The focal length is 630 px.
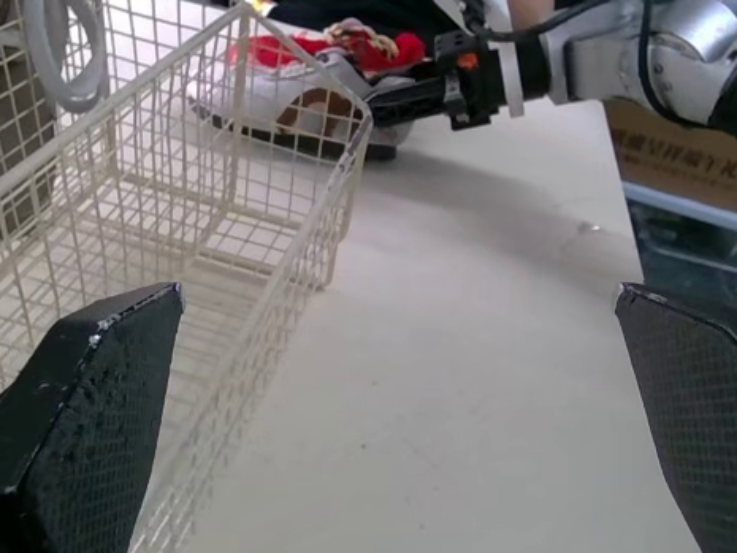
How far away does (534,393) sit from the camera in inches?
12.18

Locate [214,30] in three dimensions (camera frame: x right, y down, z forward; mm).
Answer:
(-60, -96, 240)

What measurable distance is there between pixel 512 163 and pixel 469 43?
0.110 m

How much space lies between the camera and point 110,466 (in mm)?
72

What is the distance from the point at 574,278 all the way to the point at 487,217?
6.9cm

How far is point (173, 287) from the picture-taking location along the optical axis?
9.6 centimetres

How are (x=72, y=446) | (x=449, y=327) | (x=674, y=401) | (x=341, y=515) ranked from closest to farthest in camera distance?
1. (x=72, y=446)
2. (x=674, y=401)
3. (x=341, y=515)
4. (x=449, y=327)

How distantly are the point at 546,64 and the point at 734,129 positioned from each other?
116mm

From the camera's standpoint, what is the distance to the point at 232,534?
9.03 inches

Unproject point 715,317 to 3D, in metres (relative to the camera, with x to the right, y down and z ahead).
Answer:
(0.042, 0.005, 0.078)

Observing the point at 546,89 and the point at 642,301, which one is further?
the point at 546,89

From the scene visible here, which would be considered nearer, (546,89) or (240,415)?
(240,415)

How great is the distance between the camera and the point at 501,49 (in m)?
0.402

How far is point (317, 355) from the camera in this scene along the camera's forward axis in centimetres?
30.2

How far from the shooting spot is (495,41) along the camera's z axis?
40.3cm

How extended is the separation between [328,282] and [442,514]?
13.6 centimetres

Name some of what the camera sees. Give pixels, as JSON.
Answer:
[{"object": "brown box", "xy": [694, 163]}]

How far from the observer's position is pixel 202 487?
0.236m
